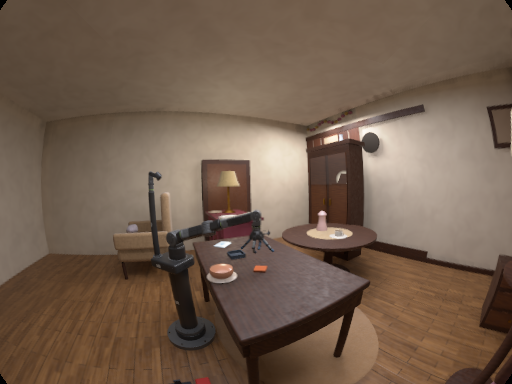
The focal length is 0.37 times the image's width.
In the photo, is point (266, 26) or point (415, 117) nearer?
point (266, 26)

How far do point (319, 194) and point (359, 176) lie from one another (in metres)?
0.90

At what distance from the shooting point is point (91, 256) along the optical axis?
2.87 m

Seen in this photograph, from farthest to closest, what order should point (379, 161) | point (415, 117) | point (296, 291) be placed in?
point (379, 161) > point (415, 117) > point (296, 291)

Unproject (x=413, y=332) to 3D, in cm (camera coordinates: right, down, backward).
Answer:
(149.4, 133.2, -98.2)

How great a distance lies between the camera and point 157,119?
3.60 metres

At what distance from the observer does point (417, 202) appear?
2.52m

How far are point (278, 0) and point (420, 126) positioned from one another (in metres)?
3.03

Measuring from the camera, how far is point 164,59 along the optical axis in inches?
74.90

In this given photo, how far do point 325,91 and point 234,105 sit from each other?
191.8 centimetres

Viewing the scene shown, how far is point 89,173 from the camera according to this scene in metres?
2.97

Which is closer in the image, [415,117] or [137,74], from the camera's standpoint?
[137,74]

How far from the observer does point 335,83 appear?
8.921 feet

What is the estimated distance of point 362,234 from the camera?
2.35 m

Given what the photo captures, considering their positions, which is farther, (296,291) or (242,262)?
(242,262)

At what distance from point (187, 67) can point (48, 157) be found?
155.20 inches

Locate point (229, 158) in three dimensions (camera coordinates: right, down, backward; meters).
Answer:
(-0.618, -0.781, -4.340)

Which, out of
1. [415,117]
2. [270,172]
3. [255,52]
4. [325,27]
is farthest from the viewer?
[270,172]

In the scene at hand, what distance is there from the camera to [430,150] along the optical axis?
221.1cm

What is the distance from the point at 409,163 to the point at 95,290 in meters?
5.53

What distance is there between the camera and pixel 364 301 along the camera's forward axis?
1744 mm

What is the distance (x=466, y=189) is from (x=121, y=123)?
6.62 metres

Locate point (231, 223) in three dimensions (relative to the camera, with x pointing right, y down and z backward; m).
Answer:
(-0.162, 0.209, -1.235)
